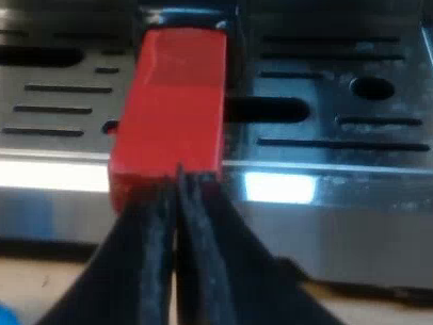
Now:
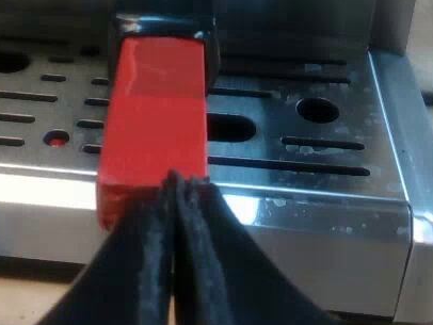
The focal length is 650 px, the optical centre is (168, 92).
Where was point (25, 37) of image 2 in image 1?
[76, 33]
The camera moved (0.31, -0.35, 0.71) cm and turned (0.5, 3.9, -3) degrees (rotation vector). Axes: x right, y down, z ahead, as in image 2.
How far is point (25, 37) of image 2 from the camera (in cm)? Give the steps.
Same point in image 1: (76, 33)
Lens distortion: small
Corrected for the turn = (76, 33) rotated by (-0.5, -3.9, 3) degrees = (34, 32)
Parallax in x = 34 - 25 = 9 px, too small to triangulate
Depth ≈ 33.6 cm
